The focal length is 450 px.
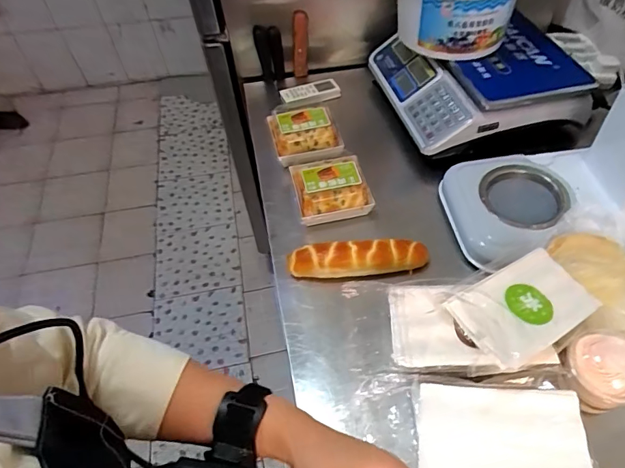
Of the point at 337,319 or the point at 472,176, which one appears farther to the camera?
the point at 472,176

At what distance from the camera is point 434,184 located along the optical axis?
80.6 centimetres

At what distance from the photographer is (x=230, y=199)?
180.9 cm

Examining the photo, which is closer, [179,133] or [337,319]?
[337,319]

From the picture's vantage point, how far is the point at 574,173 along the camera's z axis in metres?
0.730

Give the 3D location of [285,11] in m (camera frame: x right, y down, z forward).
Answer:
(-0.060, -0.525, 1.107)

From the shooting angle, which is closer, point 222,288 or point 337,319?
point 337,319

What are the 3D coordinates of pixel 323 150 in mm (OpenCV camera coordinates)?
(22, -145, 802)

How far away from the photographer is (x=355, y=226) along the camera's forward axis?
2.426 ft

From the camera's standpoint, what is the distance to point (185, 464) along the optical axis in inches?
14.01

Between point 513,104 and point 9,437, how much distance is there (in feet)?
2.539

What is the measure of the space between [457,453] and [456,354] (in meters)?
0.103

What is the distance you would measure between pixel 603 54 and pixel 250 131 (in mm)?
780

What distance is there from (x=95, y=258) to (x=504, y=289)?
1.463 metres

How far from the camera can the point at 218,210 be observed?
5.880 feet

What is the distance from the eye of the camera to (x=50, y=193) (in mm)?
1891

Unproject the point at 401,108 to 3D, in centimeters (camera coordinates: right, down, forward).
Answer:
(16.9, -23.4, 84.3)

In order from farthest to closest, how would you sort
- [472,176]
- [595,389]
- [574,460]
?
1. [472,176]
2. [595,389]
3. [574,460]

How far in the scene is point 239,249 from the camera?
5.482ft

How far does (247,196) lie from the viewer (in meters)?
1.309

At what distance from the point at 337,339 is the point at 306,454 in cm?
27.0

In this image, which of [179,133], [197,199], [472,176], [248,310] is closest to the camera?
[472,176]

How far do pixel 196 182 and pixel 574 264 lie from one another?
1.545 metres
